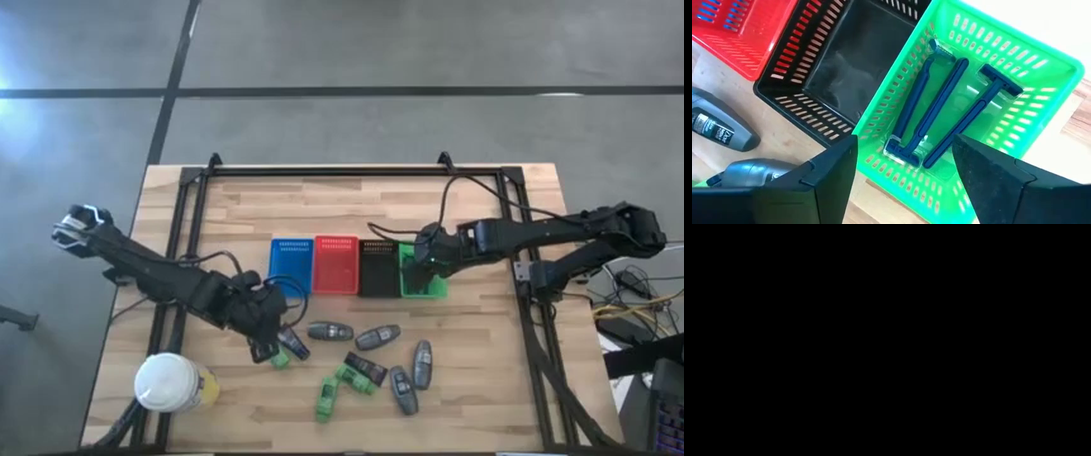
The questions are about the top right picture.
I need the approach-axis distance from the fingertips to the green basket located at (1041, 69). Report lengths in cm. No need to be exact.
6 centimeters
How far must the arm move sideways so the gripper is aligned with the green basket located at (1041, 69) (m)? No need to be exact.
0.10 meters right
